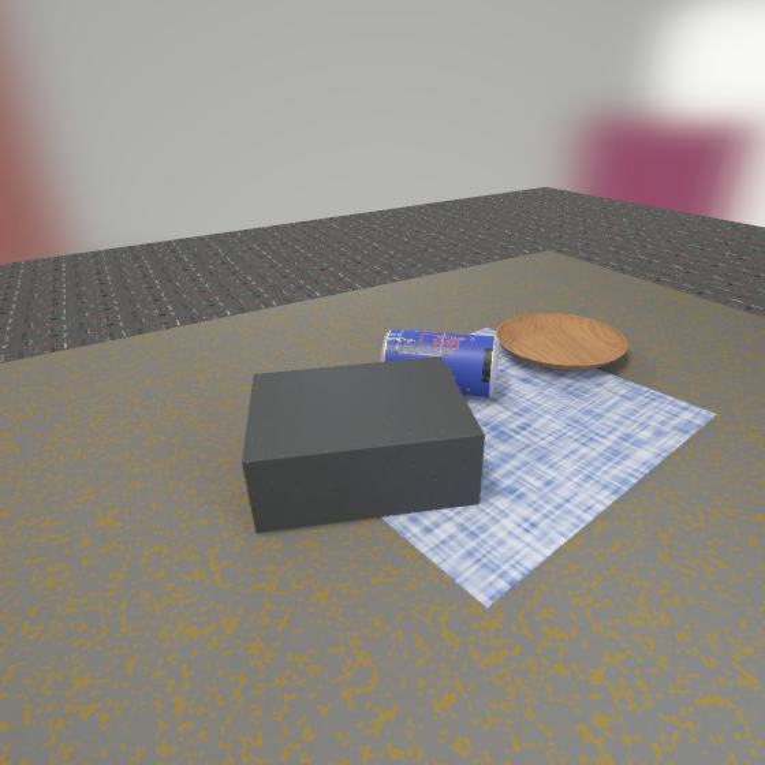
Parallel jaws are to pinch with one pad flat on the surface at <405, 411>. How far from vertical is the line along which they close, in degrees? 0
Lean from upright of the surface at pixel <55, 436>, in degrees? 90
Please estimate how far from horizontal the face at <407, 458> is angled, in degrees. 90
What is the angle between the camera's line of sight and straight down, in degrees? 61
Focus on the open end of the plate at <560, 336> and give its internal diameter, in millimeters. 152
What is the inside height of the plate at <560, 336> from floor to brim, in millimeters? 18
